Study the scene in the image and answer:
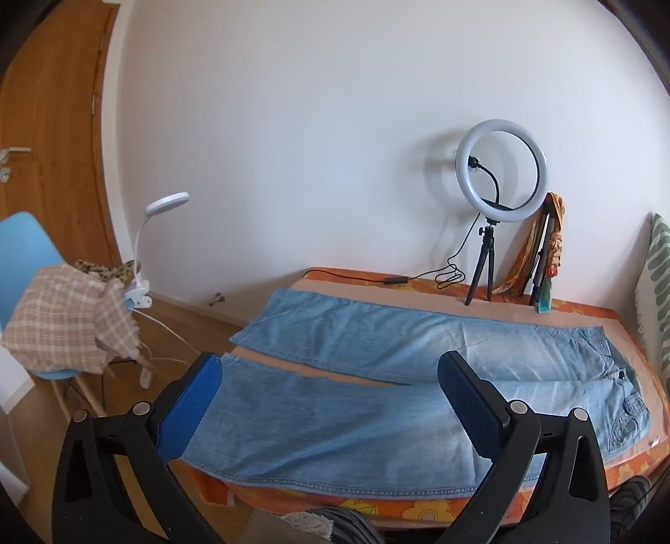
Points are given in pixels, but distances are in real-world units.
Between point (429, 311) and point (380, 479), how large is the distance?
0.38 meters

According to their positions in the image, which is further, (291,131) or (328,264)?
(328,264)

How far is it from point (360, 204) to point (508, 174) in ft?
1.32

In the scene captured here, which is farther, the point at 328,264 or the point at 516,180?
the point at 328,264

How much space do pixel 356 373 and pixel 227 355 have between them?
0.24m

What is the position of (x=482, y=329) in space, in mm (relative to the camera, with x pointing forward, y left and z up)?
(467, -322, -109)

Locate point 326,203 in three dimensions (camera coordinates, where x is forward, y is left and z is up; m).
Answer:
(0.689, 0.009, 0.204)

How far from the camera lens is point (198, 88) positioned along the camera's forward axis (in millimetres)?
620

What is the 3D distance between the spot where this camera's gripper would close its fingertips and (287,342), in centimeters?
36.6

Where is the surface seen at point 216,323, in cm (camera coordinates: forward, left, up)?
(105.0, 49.9, -20.2)

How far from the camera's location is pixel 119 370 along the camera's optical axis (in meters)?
0.74

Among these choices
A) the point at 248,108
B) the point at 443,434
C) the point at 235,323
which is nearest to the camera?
the point at 443,434

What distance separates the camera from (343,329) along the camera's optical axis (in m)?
0.50

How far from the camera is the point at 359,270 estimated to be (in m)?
0.75

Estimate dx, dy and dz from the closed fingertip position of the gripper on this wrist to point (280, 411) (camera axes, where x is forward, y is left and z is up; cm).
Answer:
(19.7, 6.9, -15.5)

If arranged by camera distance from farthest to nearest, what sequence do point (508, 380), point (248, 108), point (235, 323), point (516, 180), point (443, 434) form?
point (235, 323) > point (248, 108) > point (516, 180) > point (508, 380) > point (443, 434)

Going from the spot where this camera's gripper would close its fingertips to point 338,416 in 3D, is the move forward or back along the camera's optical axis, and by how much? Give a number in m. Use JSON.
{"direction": "forward", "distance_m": 0.179}

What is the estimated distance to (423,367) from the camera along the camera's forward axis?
15.77 inches

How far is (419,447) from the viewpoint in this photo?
10.45 inches

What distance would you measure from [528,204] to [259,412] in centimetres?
65.7

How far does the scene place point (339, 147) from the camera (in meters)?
0.60

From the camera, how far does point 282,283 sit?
0.87m

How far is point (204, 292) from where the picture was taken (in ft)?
3.43

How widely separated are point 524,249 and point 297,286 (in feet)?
2.02

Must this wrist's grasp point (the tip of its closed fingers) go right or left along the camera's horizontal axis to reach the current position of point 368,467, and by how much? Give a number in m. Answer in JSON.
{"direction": "right", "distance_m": 0.048}

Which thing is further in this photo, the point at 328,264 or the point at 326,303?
the point at 328,264

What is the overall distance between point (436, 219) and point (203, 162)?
761 mm
